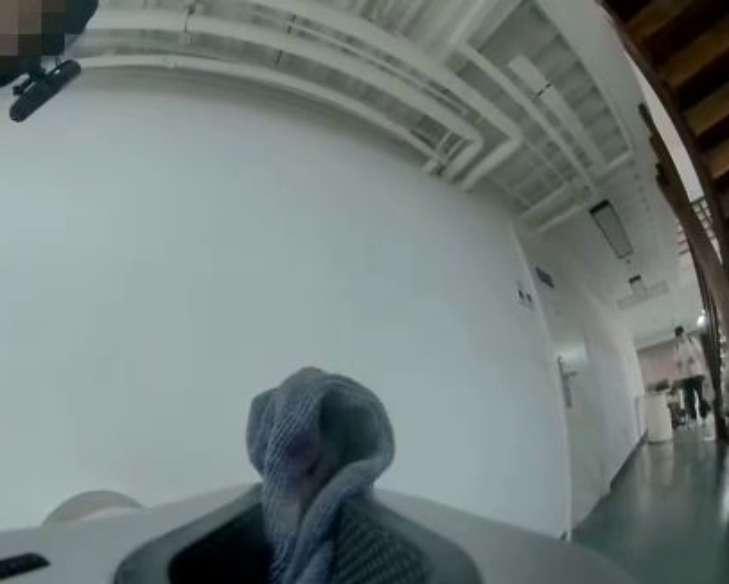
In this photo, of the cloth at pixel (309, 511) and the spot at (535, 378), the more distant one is the spot at (535, 378).
